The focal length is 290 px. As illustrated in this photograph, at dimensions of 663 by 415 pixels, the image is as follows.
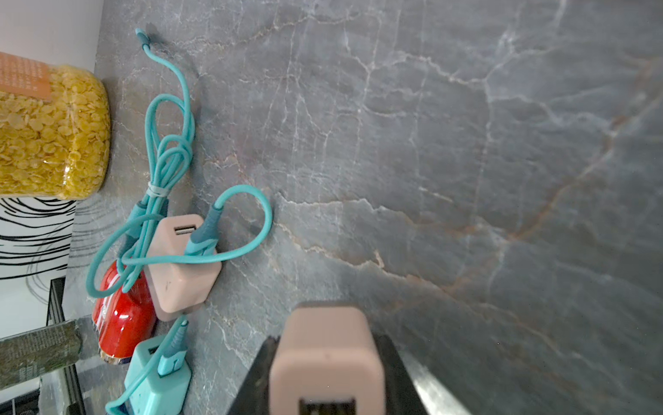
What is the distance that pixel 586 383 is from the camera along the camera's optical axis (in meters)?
0.076

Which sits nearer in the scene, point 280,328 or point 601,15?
point 601,15

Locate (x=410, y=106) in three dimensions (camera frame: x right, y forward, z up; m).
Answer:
(0.027, 0.099, 0.033)

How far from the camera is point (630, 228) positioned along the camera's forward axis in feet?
0.225

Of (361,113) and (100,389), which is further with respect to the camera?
(100,389)

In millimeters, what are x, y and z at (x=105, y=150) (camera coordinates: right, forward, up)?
(-238, 295, 57)

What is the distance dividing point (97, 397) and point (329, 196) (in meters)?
0.419

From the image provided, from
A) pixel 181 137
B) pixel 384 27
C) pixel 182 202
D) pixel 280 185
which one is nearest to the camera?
pixel 384 27

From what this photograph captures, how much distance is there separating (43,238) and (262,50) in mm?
552

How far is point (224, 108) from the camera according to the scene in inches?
6.62

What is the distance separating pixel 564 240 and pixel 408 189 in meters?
0.044

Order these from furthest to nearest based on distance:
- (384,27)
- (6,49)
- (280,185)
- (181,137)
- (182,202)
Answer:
1. (6,49)
2. (182,202)
3. (181,137)
4. (280,185)
5. (384,27)

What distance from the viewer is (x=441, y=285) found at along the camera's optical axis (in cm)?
9.6

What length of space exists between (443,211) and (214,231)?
0.110 m

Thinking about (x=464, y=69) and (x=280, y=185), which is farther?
(x=280, y=185)

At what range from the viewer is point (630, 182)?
0.068 m

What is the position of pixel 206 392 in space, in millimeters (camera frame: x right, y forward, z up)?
(-81, 193, -110)

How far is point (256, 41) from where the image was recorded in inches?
5.81

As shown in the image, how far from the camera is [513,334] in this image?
0.085 m

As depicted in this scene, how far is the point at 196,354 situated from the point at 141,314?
0.172ft

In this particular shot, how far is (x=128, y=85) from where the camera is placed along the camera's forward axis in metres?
0.265

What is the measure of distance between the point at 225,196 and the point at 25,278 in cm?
58.8

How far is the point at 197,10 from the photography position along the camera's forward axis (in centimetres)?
18.3
